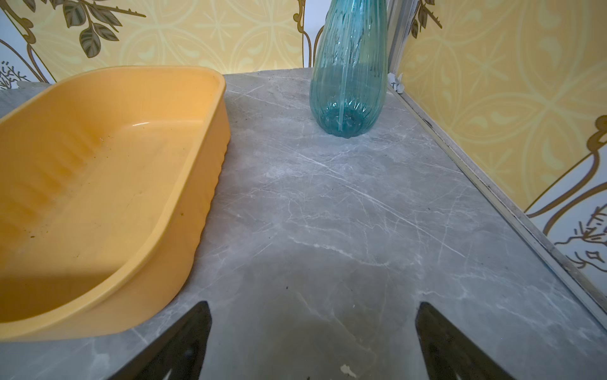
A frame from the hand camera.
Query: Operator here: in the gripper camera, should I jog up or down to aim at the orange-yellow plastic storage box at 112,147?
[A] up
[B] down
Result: [A] up
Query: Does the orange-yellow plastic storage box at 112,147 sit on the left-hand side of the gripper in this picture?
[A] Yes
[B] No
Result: [A] Yes
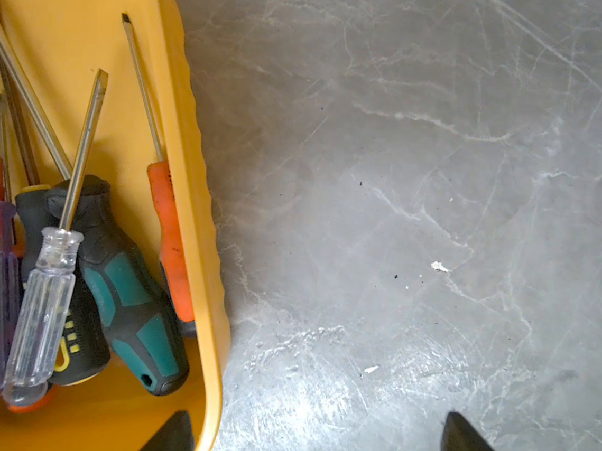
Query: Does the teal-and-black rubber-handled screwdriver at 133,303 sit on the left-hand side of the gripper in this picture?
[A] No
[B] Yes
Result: [B] Yes
